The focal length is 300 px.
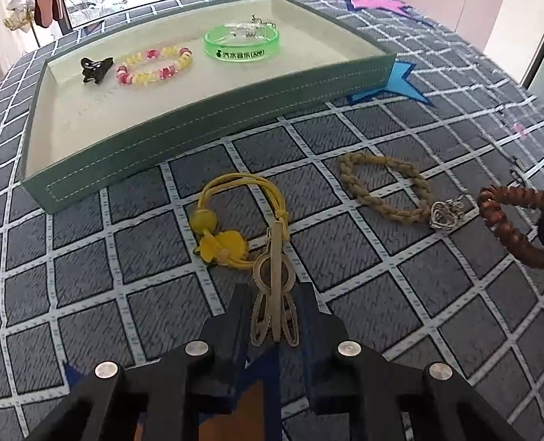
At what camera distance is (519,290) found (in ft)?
0.433

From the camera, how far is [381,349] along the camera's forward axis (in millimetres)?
119

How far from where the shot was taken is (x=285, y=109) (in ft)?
0.647

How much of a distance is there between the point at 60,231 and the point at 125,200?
0.156ft

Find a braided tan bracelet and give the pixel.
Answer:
(383, 185)

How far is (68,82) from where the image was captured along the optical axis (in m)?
0.236

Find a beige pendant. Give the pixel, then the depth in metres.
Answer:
(274, 301), 0.126 metres

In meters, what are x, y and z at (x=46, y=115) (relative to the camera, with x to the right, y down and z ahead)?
(-0.195, -0.089, 0.190)

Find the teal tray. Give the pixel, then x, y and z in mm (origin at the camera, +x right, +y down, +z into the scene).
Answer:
[224,118], at (-30, -63, 175)

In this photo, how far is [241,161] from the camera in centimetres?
17.8

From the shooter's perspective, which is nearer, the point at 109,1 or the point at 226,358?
the point at 226,358

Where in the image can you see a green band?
[243, 43]

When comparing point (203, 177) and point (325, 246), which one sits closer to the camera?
point (325, 246)

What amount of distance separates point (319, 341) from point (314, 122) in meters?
0.158

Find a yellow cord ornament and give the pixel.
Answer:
(233, 200)

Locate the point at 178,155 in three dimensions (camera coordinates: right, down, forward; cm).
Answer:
(-5.9, -4.1, 18.0)

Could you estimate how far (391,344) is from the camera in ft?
0.395

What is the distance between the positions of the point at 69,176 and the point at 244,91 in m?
0.115

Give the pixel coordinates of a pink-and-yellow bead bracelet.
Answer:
[154,67]

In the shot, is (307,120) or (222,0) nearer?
(307,120)

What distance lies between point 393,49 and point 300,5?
0.395 ft

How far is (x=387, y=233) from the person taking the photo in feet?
0.500

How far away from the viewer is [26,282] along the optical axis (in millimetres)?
127
